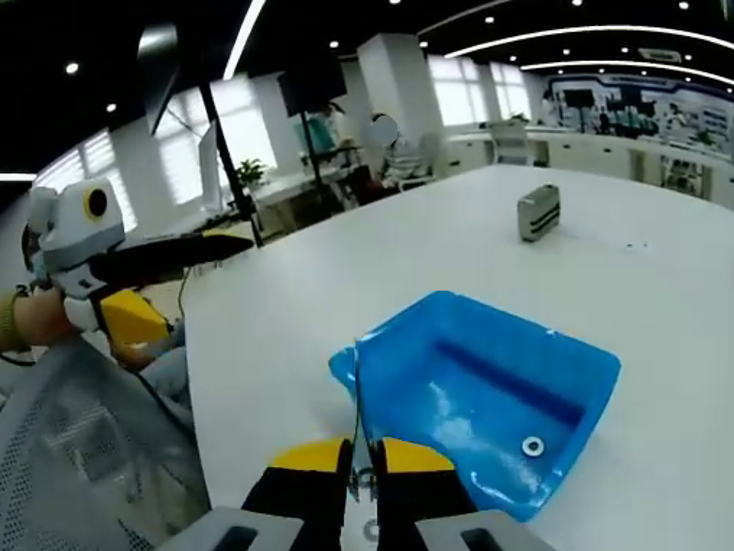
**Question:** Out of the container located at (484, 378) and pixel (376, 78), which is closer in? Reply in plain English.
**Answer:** Out of the container located at (484, 378) and pixel (376, 78), closest to the camera is the container located at (484, 378).

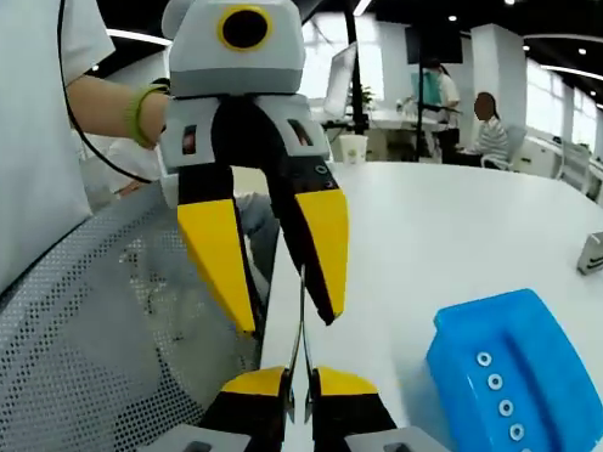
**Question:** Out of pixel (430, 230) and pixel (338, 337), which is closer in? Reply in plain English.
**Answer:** Out of pixel (430, 230) and pixel (338, 337), closest to the camera is pixel (338, 337).

